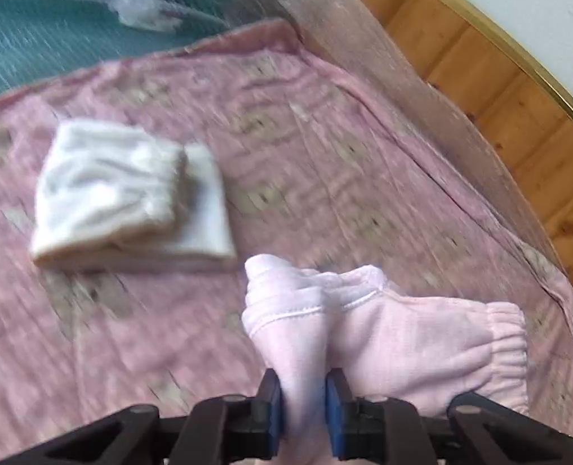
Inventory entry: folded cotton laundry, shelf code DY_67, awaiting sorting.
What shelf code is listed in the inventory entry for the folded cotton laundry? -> The listed shelf code is DY_67.
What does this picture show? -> A black gripper holds a light pink piece of clothing over a pink patterned cloth, with a folded whitish fabric item lying nearby.
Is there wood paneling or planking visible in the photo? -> Yes, there is.
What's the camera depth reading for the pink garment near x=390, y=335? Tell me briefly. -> I'd estimate 14.0 cm.
